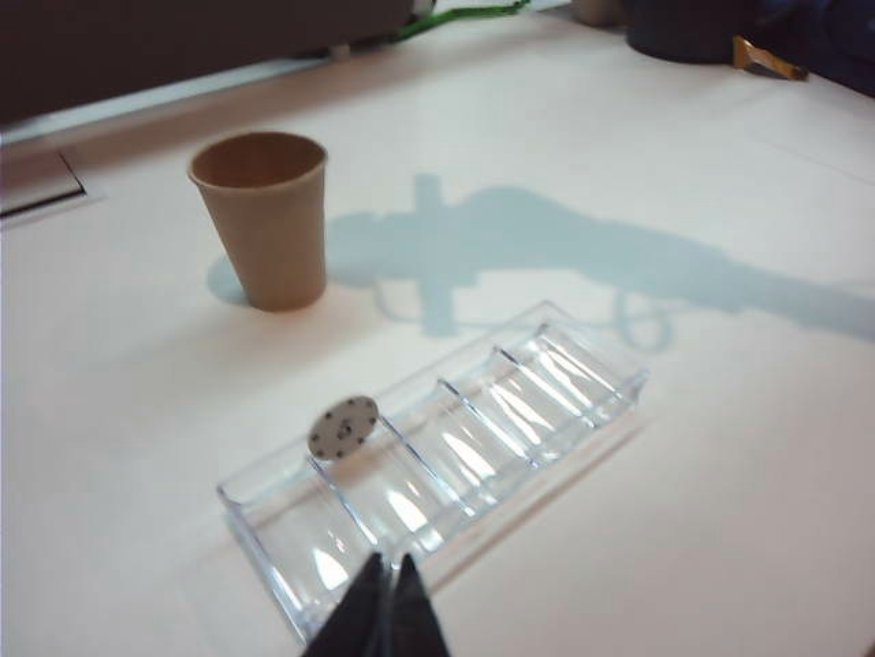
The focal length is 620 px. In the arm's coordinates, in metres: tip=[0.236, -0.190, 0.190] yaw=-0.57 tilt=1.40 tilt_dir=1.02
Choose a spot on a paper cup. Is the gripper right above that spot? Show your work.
Paper cup: pixel (263, 221)
Where the gripper would land: below the picture
Offset right in the picture ≈ -0.101 m
Offset up in the picture ≈ 0.248 m
Picture right, in the arm's axes = (cos(yaw), sin(yaw)) = (cos(-0.57), sin(-0.57)) = (0.842, -0.540)
Picture up, in the arm's axes = (-sin(yaw), cos(yaw)) = (0.540, 0.842)
Move = offset right · picture right + offset up · picture up = -0.101 · (0.842, -0.540) + 0.248 · (0.540, 0.842) = (0.049, 0.263) m
New position = tip + move = (0.236, -0.190) + (0.049, 0.263) = (0.285, 0.073) m
Length of the move = √(0.049² + 0.263²) = 0.268 m
Lined up (within 0.02 m)? 0.268 ≥ 0.02, so no
